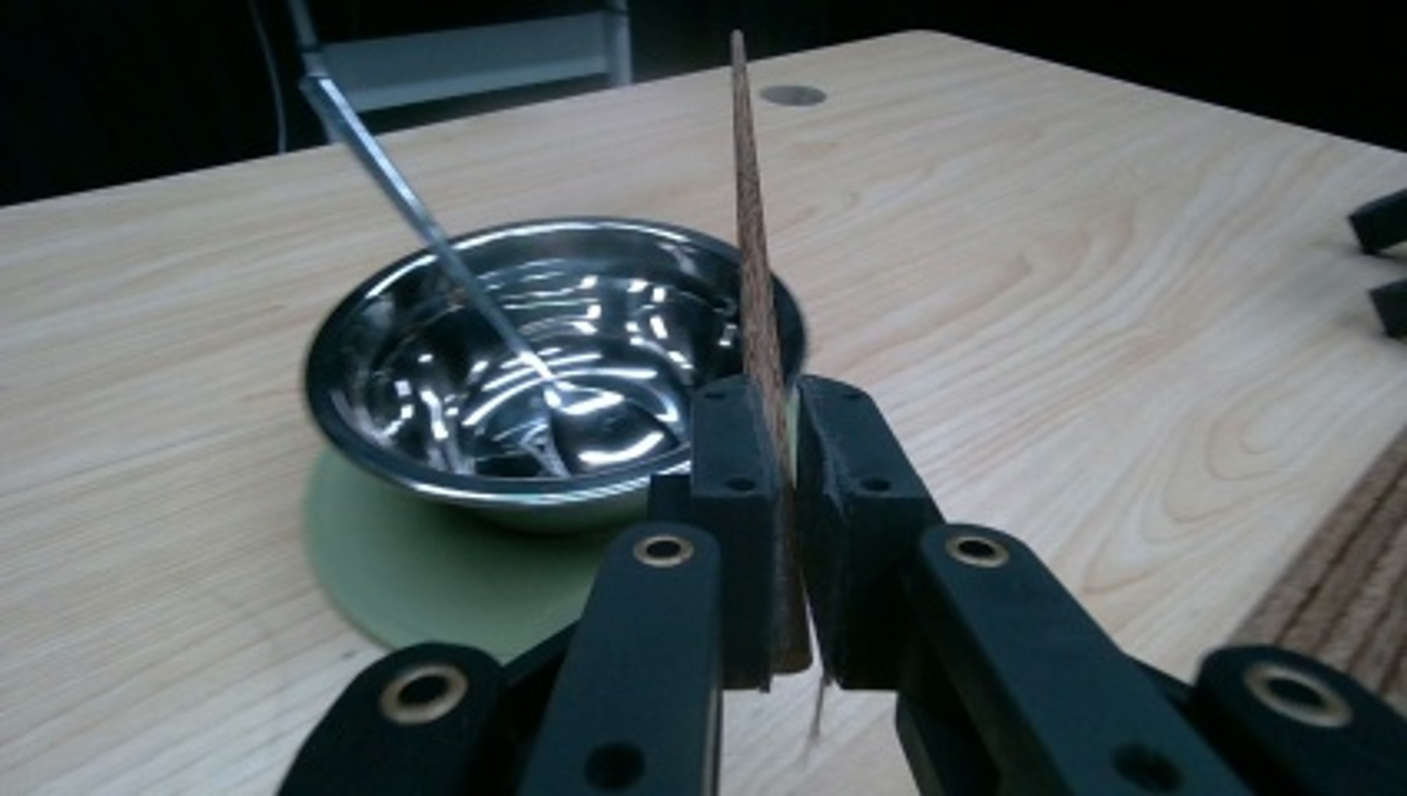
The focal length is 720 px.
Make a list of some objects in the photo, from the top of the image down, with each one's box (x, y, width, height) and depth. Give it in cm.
1. metal ladle: [302, 73, 375, 401], 22.5 cm
2. shiny metal bowl: [305, 219, 435, 315], 21.5 cm
3. brown woven placemat: [1234, 431, 173, 282], 19.5 cm
4. green round mat: [305, 451, 309, 212], 19.7 cm

